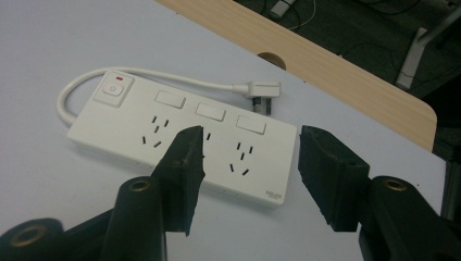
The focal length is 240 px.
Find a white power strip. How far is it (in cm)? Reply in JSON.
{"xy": [136, 112], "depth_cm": 23.6}
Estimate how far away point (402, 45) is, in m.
1.274
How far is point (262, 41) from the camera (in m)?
0.360
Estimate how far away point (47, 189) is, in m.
0.219
